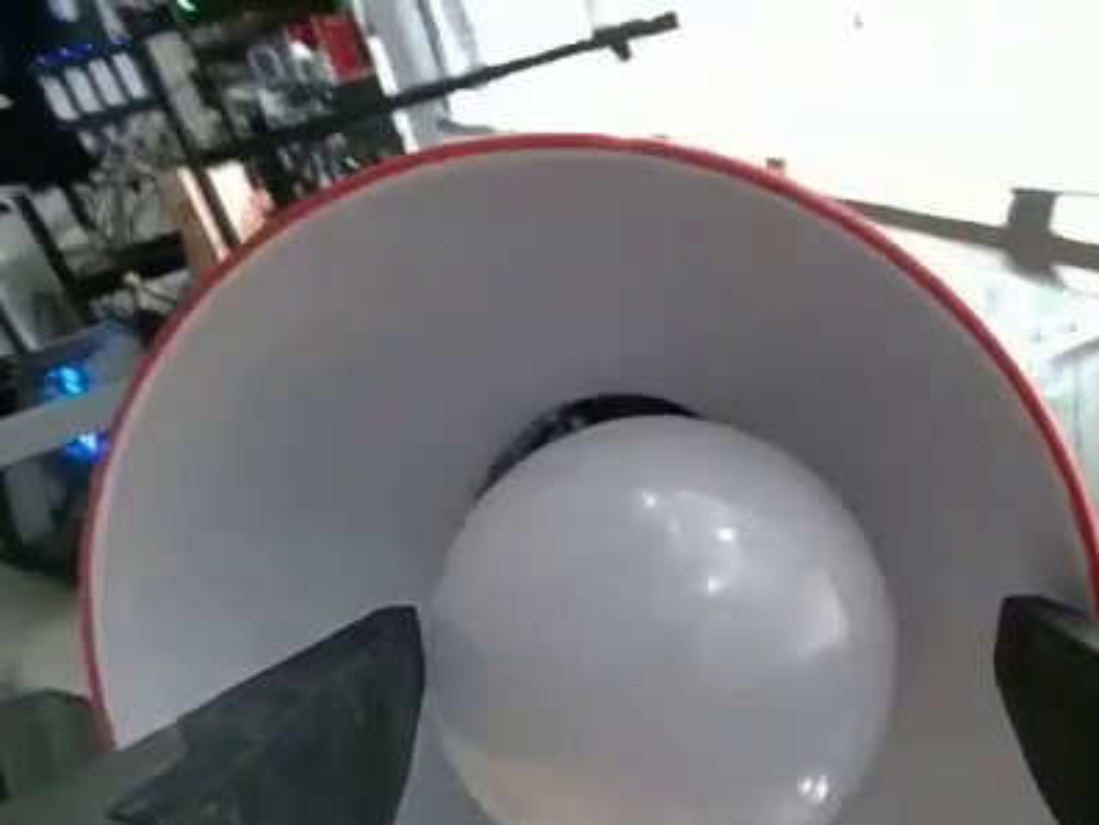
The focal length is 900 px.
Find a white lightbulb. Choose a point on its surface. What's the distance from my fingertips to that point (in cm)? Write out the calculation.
Where the fingertips would meet: pixel (703, 653), depth: about 10.9 cm
White lightbulb: pixel (665, 649), depth: about 10.1 cm
Ahead = object depth - fingertip depth = 10.1 - 10.9 = -0.8 cm
Right of the fingertips: about -0.5 cm
Down from the fingertips: about -0.2 cm
Straight-line distance = sqrt(ahead^2 + right^2 + down^2) = sqrt((-0.8)^2 + (-0.5)^2 + (-0.2)^2) = 1.0 cm
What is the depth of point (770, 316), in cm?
11.0
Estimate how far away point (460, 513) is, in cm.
13.6
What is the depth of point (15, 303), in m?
2.31
